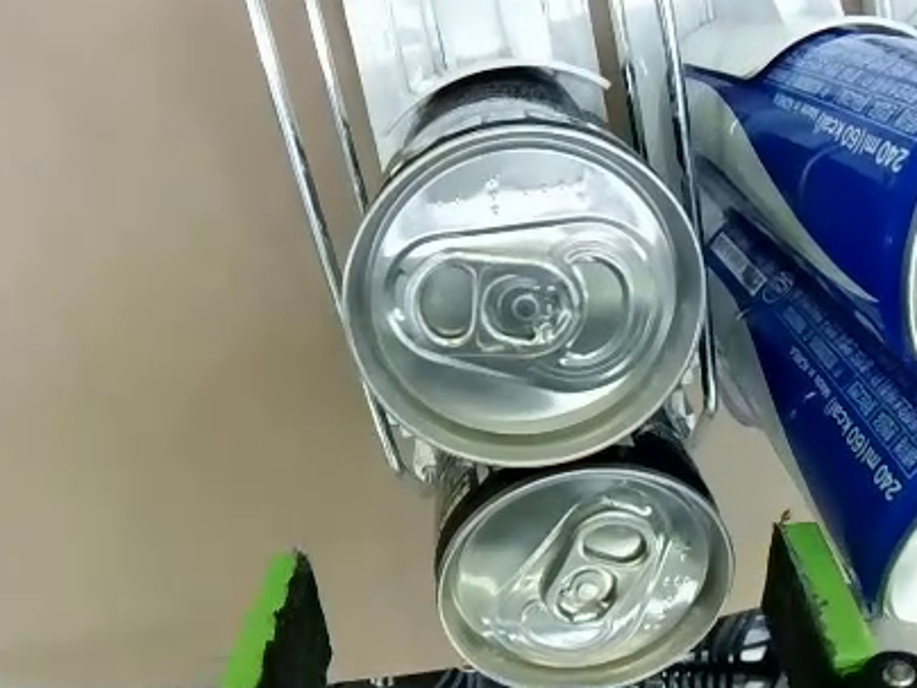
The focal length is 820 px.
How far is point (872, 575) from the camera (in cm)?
12.2
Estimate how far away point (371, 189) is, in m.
0.236
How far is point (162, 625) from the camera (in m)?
0.305
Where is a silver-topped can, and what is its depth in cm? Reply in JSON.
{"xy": [584, 573], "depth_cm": 13.5}
